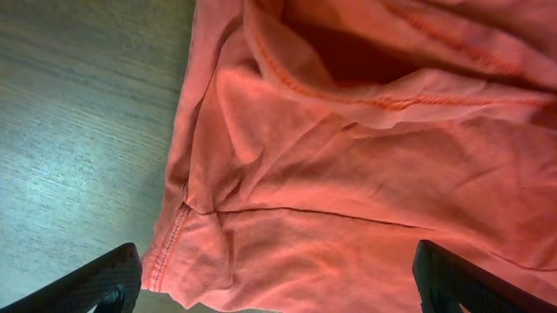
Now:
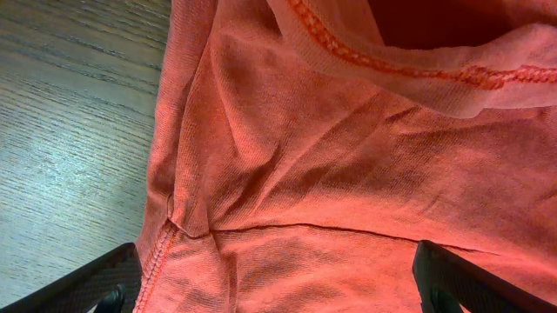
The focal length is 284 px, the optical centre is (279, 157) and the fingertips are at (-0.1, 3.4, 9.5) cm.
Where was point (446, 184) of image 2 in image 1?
[388, 176]
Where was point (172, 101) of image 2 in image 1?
[187, 116]
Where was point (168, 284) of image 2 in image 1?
[183, 251]
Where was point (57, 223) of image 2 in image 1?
[91, 210]
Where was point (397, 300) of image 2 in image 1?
[360, 270]
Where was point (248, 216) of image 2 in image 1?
[243, 200]
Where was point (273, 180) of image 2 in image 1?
[260, 173]
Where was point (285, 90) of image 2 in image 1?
[268, 109]
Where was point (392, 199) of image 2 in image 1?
[349, 187]
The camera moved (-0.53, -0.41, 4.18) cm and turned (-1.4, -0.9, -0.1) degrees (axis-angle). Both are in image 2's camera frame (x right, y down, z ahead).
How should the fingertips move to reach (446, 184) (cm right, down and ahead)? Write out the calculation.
Match in image 1: (388, 176)
Lens distortion: small
With the camera's turn undone = (388, 176) rotated by (1.4, 0.9, 0.1) degrees = (393, 169)
Parallax in x = 393 - 446 = -53 px
Pixels from centre = 393 - 279 = 114 px
Depth = (focal length * move right - pixels from centre * move ahead) / parallax = (284 * (-0.53) - 114 * 4.18) / (-53) = (-150.52 - 476.52) / (-53) = -627.04 / (-53) = 11.8 cm
Right of the camera = (x - centre x) * depth / focal length = (446 - 279) * 11.8 / 284 = 6.9 cm
Down from the camera = (y - centre y) * depth / focal length = (184 - 157) * 11.8 / 284 = 1.1 cm
From the fingertips = (right, down, depth) - fingertips = (6.9, 1.1, 11.8) - (-0.1, 3.4, 9.5) = (7.0, -2.3, 2.3) cm
Would the fingertips close on that exact spot? no
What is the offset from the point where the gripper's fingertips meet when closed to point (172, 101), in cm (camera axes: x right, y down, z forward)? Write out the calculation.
Match in image 1: (187, 116)
Lens distortion: small
With the camera's turn undone = (187, 116) rotated by (1.4, 0.9, 0.1) degrees = (192, 109)
Parallax in x = 192 - 172 = 20 px
Pixels from centre = 192 - 279 = -87 px
Depth = (focal length * move right - pixels from centre * move ahead) / parallax = (284 * (-0.53) - (-87) * 4.18) / 20 = (-150.52 - (-363.66)) / 20 = 213.14 / 20 = 10.7 cm
Right of the camera = (x - centre x) * depth / focal length = (172 - 279) * 10.7 / 284 = -4.0 cm
Down from the camera = (y - centre y) * depth / focal length = (101 - 157) * 10.7 / 284 = -2.1 cm
From the fingertips = (right, down, depth) - fingertips = (-4.0, -2.1, 10.7) - (-0.1, 3.4, 9.5) = (-3.9, -5.5, 1.2) cm
Would the fingertips close on that exact spot? no
